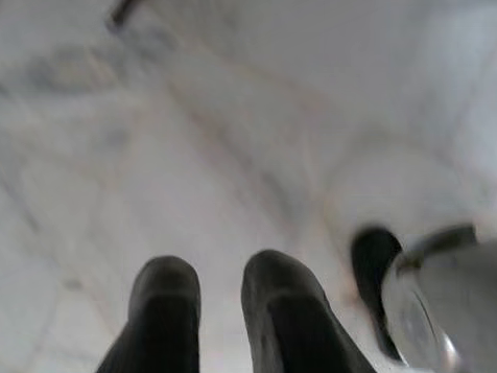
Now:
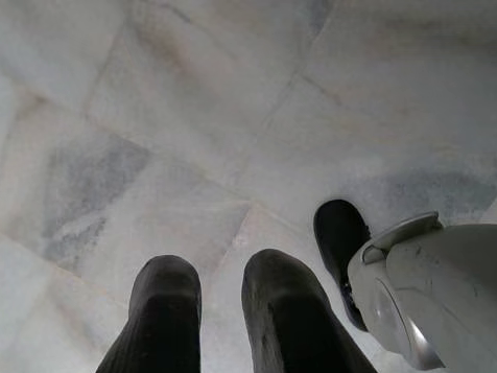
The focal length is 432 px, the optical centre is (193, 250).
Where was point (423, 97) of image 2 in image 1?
out of view
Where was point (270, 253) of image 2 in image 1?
on the gripper
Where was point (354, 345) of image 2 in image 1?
on the gripper
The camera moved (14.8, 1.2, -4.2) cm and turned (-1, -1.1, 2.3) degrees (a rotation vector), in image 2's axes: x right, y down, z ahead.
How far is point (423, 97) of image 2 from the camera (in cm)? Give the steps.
In image 1: out of view, so can't triangulate
Depth by eye ≈ 59.1 cm
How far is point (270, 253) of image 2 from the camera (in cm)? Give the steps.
In image 1: it moves with the camera, so can't triangulate
Depth by eye ≈ 10.5 cm
